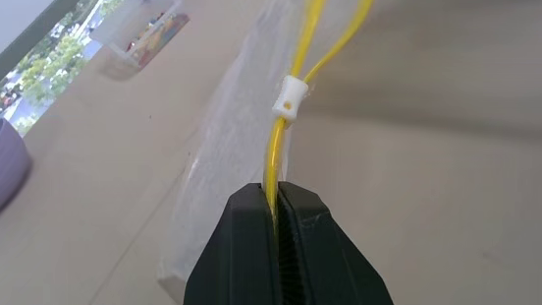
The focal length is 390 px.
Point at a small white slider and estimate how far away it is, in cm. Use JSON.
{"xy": [294, 91], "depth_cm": 10.9}
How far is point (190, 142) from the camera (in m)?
0.24
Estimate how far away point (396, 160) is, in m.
0.15
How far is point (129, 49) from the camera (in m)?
0.42
